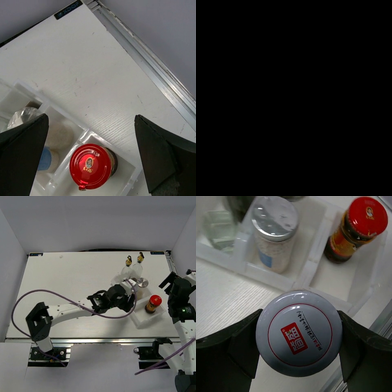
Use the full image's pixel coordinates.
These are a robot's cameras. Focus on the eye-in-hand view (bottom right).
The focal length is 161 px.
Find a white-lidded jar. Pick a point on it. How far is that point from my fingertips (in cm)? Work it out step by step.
Where the fingertips would meet: at (300, 313), depth ≈ 14.9 cm
White-lidded jar: at (299, 333), depth ≈ 10.5 cm
Ahead = object depth − fingertip depth = 10.5 − 14.9 = -4.4 cm
Right of the fingertips ≈ 0.1 cm
Down from the fingertips ≈ 0.8 cm
Distance = √(ahead² + right² + down²) = √((-4.4)² + 0.1² + 0.8²) = 4.5 cm
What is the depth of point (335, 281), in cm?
35.5
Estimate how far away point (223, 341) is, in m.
0.074
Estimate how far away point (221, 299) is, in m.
0.303
